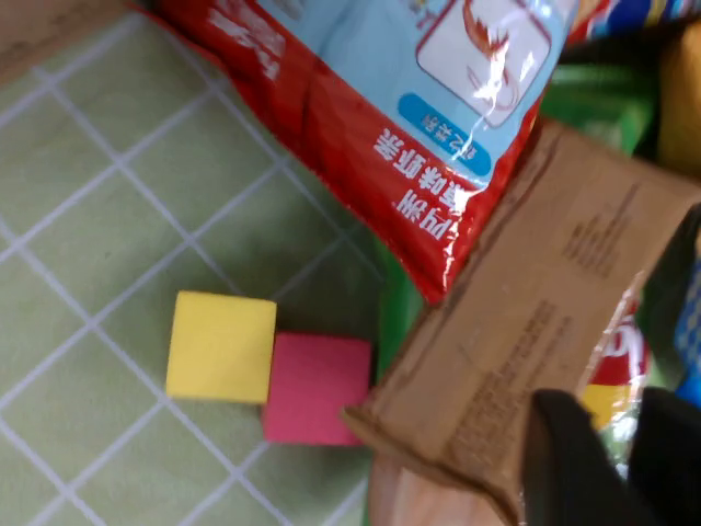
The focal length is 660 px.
Tell me if the yellow block at pixel <219, 344> is wider than 0.73in. Yes or no?
Yes.
How far back from the lens is the pink block at pixel <318, 387>?
It's about 9.3in away.
From where this photo was taken, how far away is the brown wafer pack?
Depth: 7.9in.
